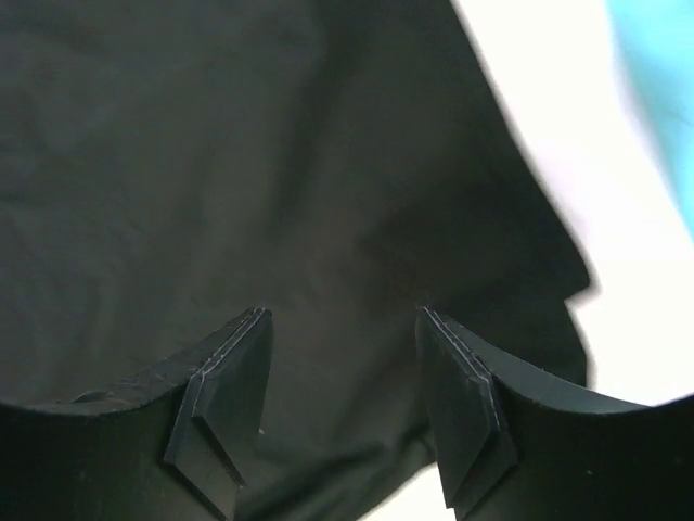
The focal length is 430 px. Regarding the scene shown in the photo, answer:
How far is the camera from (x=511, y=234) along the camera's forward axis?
0.690 feet

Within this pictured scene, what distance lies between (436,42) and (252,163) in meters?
0.105

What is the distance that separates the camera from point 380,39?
196mm

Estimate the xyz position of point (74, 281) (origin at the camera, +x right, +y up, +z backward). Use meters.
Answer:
(-0.161, -0.013, -0.251)

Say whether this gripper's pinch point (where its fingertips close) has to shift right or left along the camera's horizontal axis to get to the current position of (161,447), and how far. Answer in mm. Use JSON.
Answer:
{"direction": "left", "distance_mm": 24}

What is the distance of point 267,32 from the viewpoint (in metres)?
0.202

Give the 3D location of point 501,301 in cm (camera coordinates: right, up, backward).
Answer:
(8.1, -2.2, -21.9)

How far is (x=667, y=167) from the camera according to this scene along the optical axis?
193 mm

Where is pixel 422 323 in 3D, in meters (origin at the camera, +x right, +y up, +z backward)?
(0.026, -0.021, -0.141)

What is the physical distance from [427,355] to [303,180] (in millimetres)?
120

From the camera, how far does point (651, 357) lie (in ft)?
0.708

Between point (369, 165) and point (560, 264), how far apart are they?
107mm

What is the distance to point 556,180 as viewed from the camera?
0.660ft

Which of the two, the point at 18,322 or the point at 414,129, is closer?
the point at 414,129

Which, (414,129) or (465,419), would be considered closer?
(465,419)

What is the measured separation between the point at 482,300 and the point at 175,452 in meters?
0.182

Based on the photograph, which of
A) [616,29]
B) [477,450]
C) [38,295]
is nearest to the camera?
[477,450]

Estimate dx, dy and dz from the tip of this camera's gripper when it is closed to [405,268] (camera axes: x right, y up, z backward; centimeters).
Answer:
(3.4, 1.4, -7.2)

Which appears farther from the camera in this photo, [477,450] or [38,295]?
[38,295]

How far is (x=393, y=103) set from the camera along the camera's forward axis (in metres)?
0.203

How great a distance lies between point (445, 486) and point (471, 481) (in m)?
0.027

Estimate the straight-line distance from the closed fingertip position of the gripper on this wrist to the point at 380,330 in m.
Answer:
0.088

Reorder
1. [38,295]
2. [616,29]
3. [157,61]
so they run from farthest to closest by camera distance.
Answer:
[38,295] → [157,61] → [616,29]

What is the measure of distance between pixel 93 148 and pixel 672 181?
290 millimetres

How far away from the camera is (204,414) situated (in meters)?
0.080

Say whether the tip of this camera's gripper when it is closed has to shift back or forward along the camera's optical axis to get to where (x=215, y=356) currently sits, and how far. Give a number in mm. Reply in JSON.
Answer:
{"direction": "back", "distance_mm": 54}

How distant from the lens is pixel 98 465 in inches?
2.02
